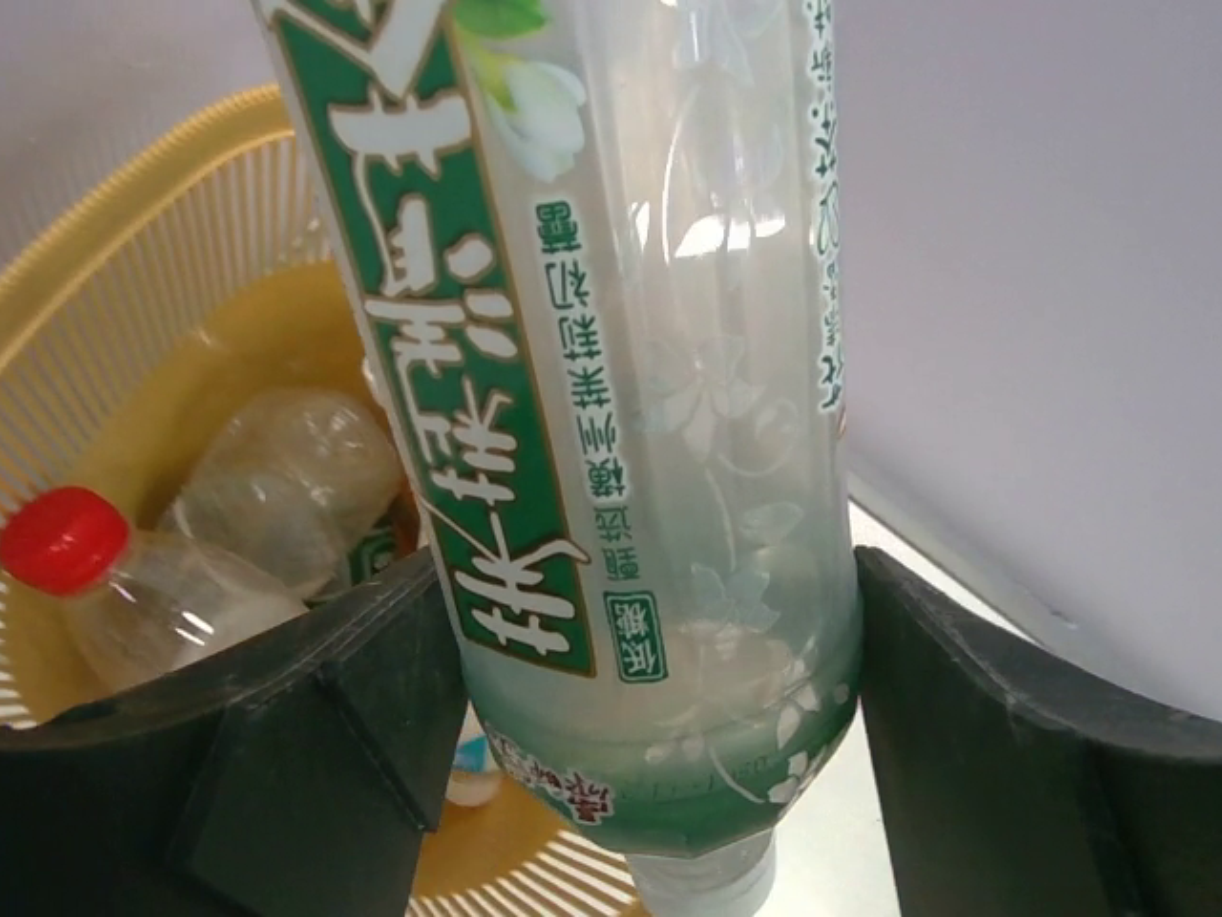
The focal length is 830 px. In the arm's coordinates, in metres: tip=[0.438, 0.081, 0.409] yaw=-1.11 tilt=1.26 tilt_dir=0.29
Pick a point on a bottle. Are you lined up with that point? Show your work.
Bottle: pixel (293, 482)
Spot straight below the gripper: (663, 559)
Error right in the image ~ -0.064 m
Error up in the image ~ 0.074 m
Image right, in the arm's axes = (cos(yaw), sin(yaw)) = (cos(-1.11), sin(-1.11)) = (0.445, -0.896)
Image up, in the arm's axes = (-sin(yaw), cos(yaw)) = (0.896, 0.445)
Move = error right * image right + error up * image up = -0.064 * (0.445, -0.896) + 0.074 * (0.896, 0.445) = (0.038, 0.090) m
Target = tip + move = (0.438, 0.081) + (0.038, 0.090) = (0.476, 0.171) m
Distance to move = sqrt(0.038**2 + 0.090**2) = 0.098 m
Lined up (within 0.02 m)? 0.098 >= 0.02, so no
